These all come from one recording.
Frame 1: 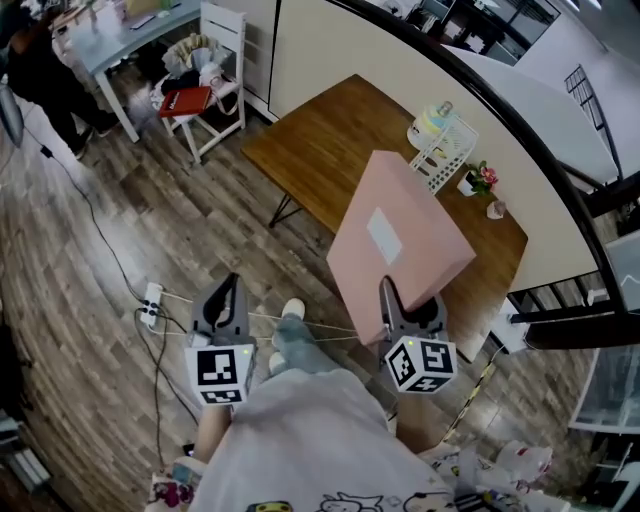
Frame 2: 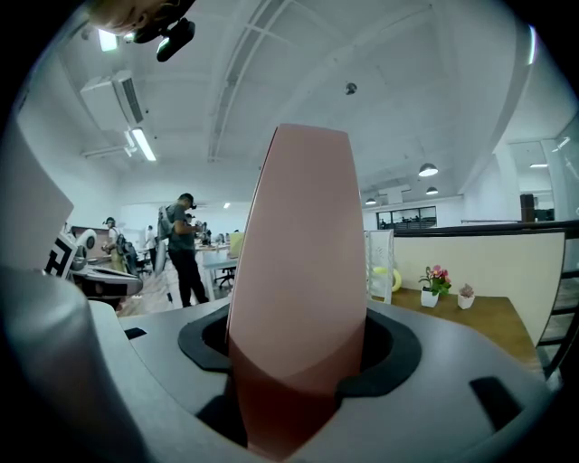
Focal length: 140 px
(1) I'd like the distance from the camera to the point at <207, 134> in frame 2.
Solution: That's 7.6 feet.
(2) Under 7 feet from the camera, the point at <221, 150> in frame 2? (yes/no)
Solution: no
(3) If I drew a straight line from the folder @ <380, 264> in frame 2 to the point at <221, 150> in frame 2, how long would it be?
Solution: They're about 14.6 feet apart.
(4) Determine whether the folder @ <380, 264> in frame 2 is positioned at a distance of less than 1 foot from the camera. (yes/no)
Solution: no
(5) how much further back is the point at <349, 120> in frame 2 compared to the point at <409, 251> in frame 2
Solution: That's about 6.5 feet.
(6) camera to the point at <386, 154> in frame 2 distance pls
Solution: About 11.7 feet from the camera.
